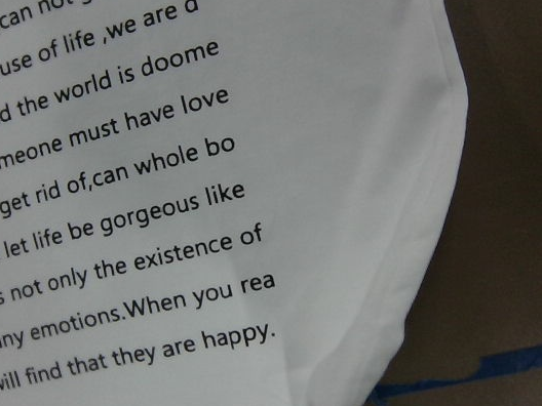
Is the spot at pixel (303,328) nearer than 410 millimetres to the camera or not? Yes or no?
yes
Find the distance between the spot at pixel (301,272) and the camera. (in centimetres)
about 22.2 centimetres
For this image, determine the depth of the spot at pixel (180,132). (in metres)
about 0.227 metres
